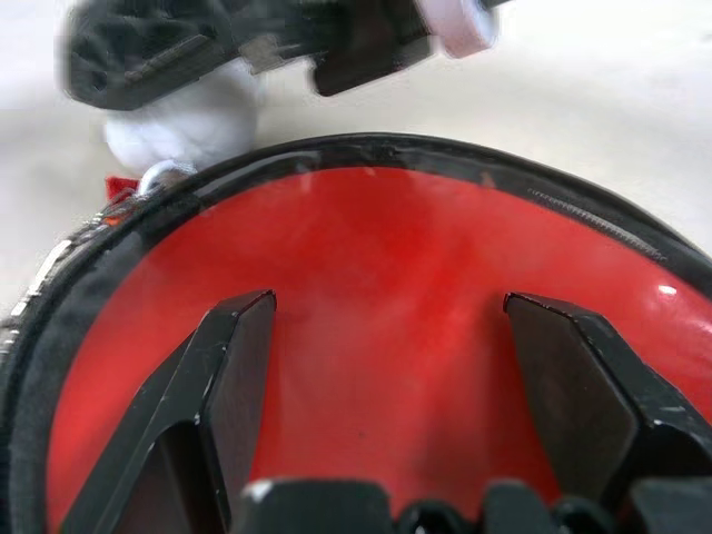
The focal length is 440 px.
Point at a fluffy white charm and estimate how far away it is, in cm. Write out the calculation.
Location: (198, 127)
Opposite edges: (117, 157), (260, 98)
Size in the image = √((260 − 117)² + (157 − 98)²) = 155 px
True size ≈ 5.3 cm
Depth = focal length × true size ÷ size in the image = 440 × 5.3 ÷ 155 = 15.0 cm
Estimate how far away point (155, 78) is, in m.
0.123
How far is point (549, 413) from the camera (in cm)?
8.2
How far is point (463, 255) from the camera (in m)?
0.119
